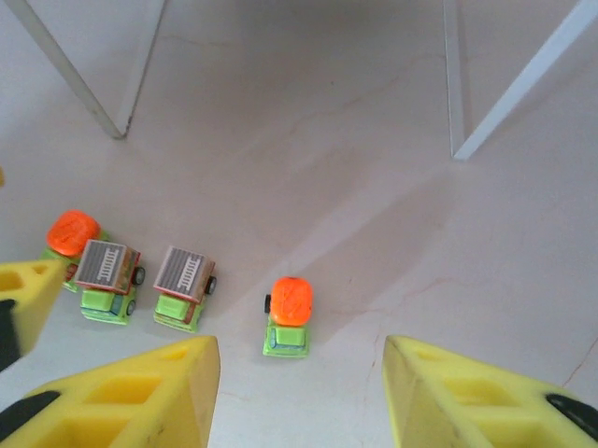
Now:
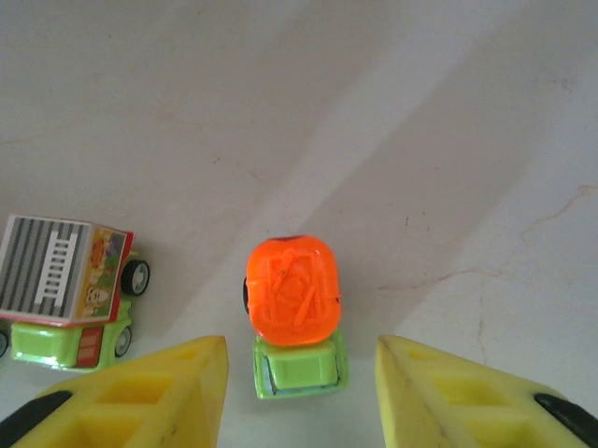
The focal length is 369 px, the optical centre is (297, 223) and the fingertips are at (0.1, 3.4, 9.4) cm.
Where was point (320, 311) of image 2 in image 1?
[302, 311]
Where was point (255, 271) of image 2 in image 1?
[277, 288]
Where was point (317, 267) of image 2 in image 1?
[304, 292]
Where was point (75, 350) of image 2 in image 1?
[185, 312]
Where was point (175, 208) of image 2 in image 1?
[234, 253]
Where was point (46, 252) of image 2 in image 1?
[185, 265]
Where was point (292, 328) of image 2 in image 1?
[289, 316]
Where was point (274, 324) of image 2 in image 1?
[282, 313]
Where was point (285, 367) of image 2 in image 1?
[282, 334]
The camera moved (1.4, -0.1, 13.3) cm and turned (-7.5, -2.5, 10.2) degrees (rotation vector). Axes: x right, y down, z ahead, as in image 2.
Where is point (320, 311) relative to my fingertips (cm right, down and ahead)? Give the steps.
In image 1: (302, 311)
Lens distortion: small
Without the rotation = (302, 311) rotated by (7.5, 2.5, -10.2) degrees = (329, 258)
Shift in y = 258 - 311 = -53 px
Pixels from centre = 258 - 223 = 35 px
Depth = (focal length * move down - pixels from centre * move ahead) / shift = (369 * (-0.1) - 35 * 13.3) / (-53) = (-36.9 - 465.5) / (-53) = -502.4 / (-53) = 9.5 cm
Right of the camera = (x - centre x) * depth / focal length = (320 - 297) * 9.5 / 369 = 0.6 cm
Down from the camera = (y - centre y) * depth / focal length = (311 - 223) * 9.5 / 369 = 2.3 cm
Offset = (right, down, depth) - fingertips = (0.6, 2.3, 9.5) - (0.1, 3.4, 9.4) = (0.5, -1.1, 0.1) cm
Would the fingertips close on that exact spot? maybe
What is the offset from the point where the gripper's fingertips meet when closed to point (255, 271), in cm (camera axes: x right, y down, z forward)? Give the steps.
In image 1: (277, 288)
Lens distortion: small
Without the rotation = (277, 288) rotated by (7.5, 2.5, -10.2) degrees = (301, 240)
Shift in x = 301 - 255 = 46 px
Pixels from centre = 301 - 297 = 4 px
Depth = (focal length * move right - pixels from centre * move ahead) / shift = (369 * 1.4 - 4 * 13.3) / 46 = (516.6 - 53.2) / 46 = 463.4 / 46 = 10.1 cm
Right of the camera = (x - centre x) * depth / focal length = (255 - 297) * 10.1 / 369 = -1.1 cm
Down from the camera = (y - centre y) * depth / focal length = (271 - 223) * 10.1 / 369 = 1.3 cm
Offset = (right, down, depth) - fingertips = (-1.1, 1.3, 10.1) - (0.1, 3.4, 9.4) = (-1.2, -2.1, 0.7) cm
Would the fingertips close on that exact spot? no
